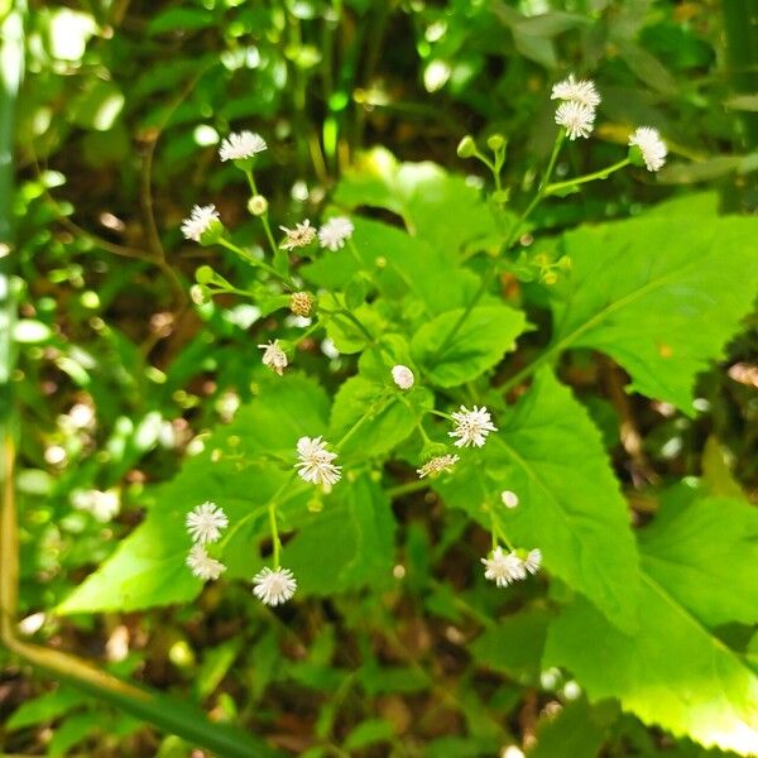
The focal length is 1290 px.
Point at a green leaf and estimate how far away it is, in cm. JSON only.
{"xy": [219, 483], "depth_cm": 26.7}
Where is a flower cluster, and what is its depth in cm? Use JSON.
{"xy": [585, 121], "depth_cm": 24.1}
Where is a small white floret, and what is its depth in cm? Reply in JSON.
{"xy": [316, 463], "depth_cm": 22.8}
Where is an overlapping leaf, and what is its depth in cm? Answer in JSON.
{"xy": [557, 497], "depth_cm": 26.1}
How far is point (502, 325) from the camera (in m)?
0.262
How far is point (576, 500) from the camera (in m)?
0.259
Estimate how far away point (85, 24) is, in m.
0.359
